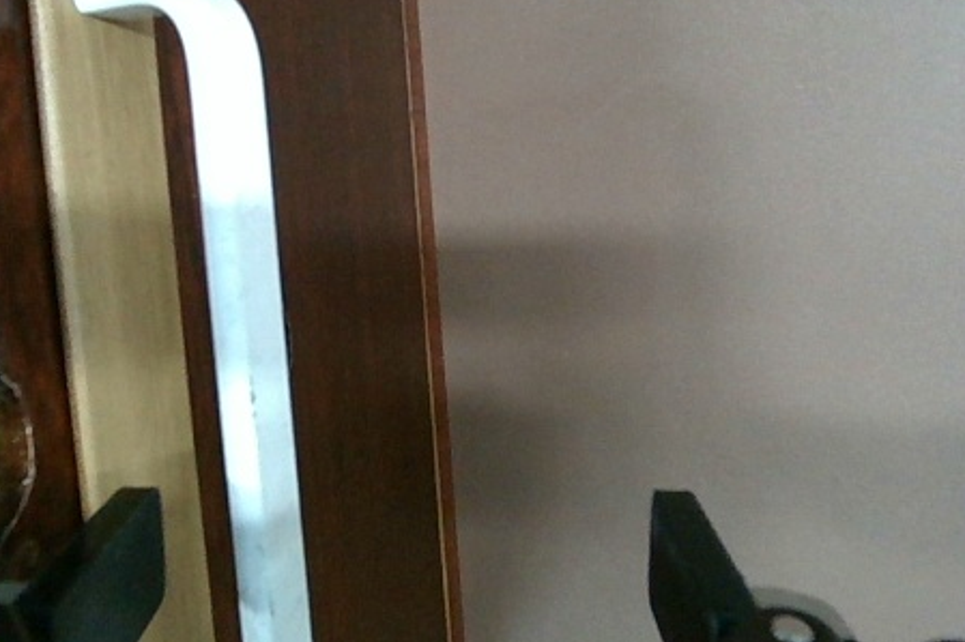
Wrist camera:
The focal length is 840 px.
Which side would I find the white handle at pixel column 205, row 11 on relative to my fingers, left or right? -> left
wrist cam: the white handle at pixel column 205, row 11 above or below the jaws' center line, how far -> up: 10.0 centimetres
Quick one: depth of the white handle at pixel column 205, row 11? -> 14.6 centimetres
